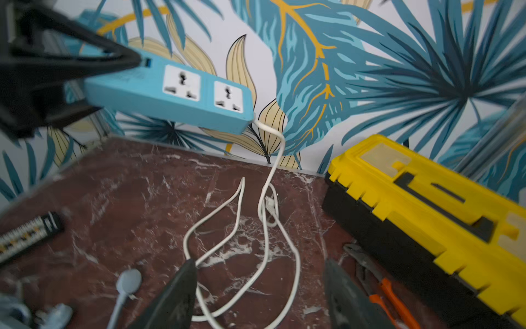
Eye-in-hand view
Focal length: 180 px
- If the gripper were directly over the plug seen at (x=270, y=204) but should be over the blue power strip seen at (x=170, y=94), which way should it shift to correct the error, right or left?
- Left
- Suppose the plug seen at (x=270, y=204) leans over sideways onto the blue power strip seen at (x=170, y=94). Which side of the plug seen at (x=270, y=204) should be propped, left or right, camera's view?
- Left
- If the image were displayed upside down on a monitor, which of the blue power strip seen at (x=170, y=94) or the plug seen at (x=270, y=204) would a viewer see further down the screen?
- The blue power strip
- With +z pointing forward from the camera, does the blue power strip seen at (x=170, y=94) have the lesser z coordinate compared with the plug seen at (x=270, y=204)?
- Yes
